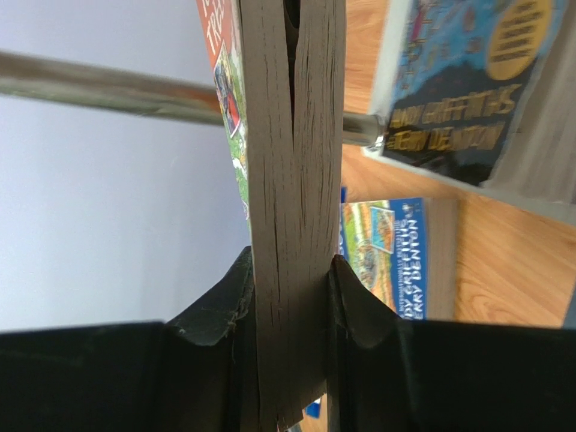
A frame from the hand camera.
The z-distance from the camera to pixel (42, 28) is 21.8 inches.
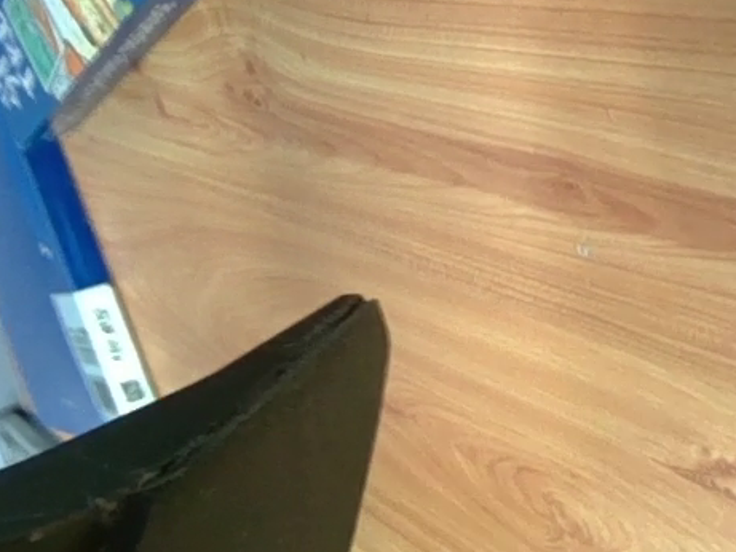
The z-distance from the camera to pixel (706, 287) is 8.2 inches.
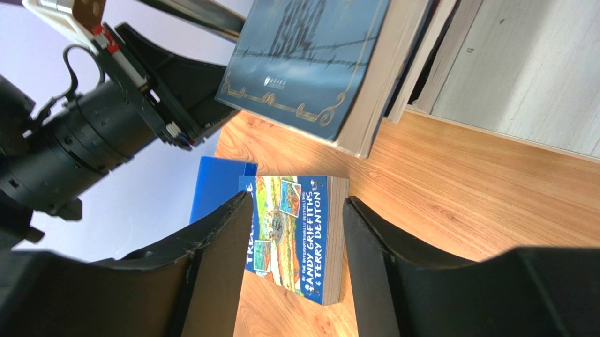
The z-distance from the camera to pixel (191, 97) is 9.5 inches.
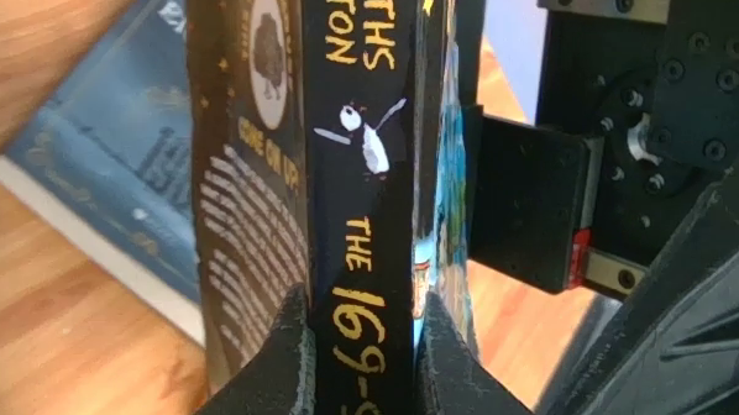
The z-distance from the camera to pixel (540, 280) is 9.8 inches.
